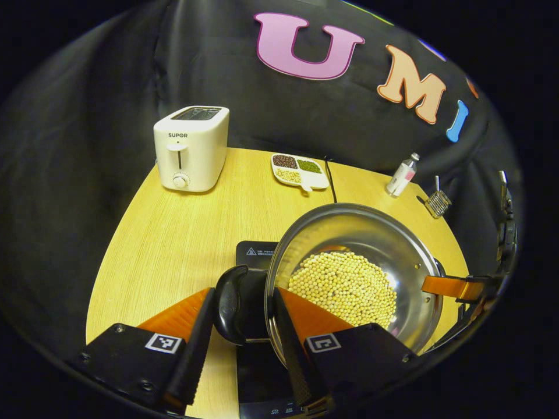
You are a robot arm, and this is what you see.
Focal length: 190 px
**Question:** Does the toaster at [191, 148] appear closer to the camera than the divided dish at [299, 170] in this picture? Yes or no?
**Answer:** yes

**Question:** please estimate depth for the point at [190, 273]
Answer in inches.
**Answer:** Somewhere near 9 in.

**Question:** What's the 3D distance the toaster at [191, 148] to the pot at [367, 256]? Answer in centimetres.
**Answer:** Around 33 cm, point to point.

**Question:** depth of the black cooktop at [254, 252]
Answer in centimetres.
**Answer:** It's roughly 24 cm from the lens.

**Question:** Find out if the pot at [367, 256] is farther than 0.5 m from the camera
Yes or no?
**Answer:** no

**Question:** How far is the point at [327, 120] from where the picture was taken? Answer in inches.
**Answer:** 21 in from the camera.

